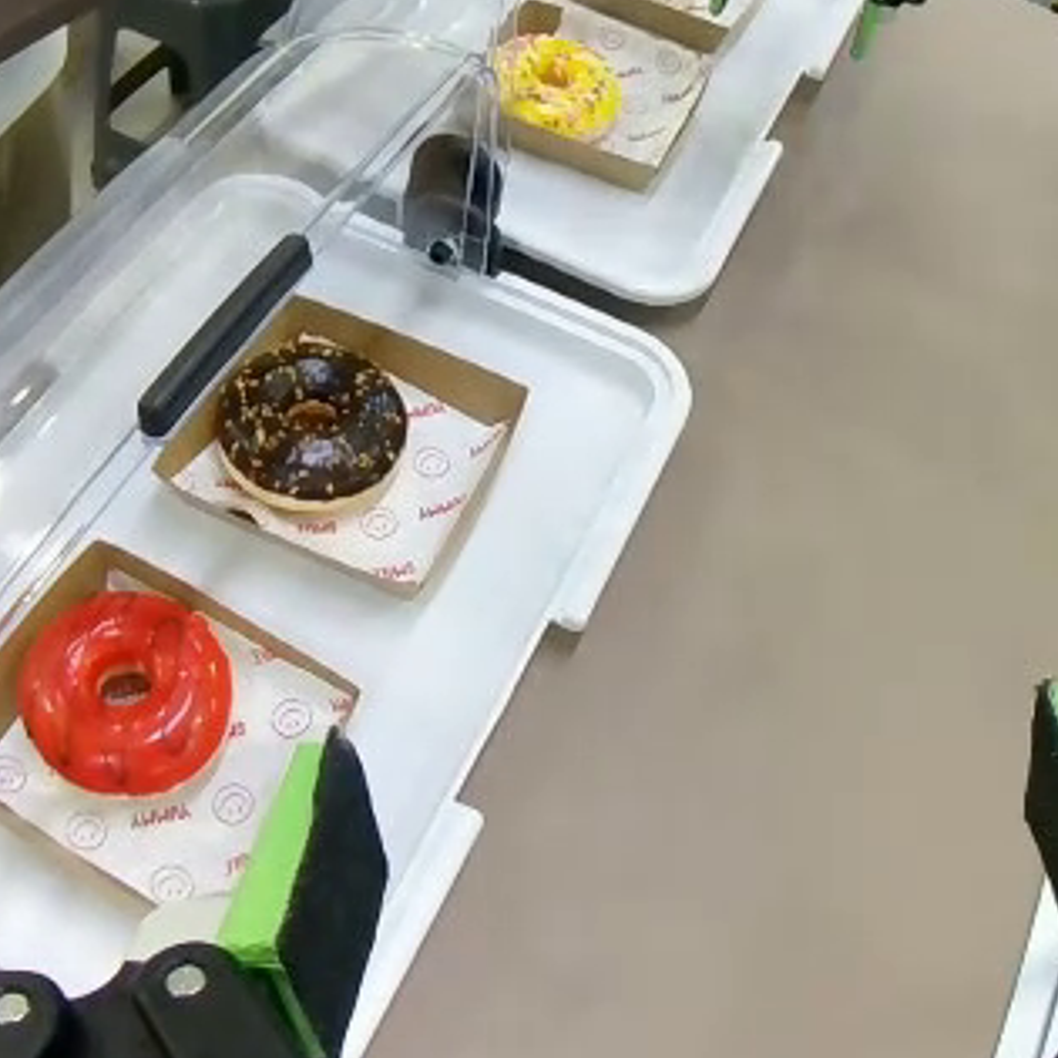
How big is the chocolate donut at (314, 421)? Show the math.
Physical size ≈ 8.9 cm
Opposite edges: (219, 424), (404, 424)
Size in pixels = 404 - 219 = 185 px
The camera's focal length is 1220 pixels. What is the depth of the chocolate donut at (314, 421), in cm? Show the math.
Distance = focal length × physical size / size in pixels = 1220 × 8.9 / 185 = 58.7 cm
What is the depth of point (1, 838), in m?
0.445
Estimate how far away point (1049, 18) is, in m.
1.024
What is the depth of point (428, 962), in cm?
45.9
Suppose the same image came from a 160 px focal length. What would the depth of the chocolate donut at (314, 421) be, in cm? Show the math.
Distance = focal length × physical size / size in pixels = 160 × 8.9 / 185 = 7.7 cm
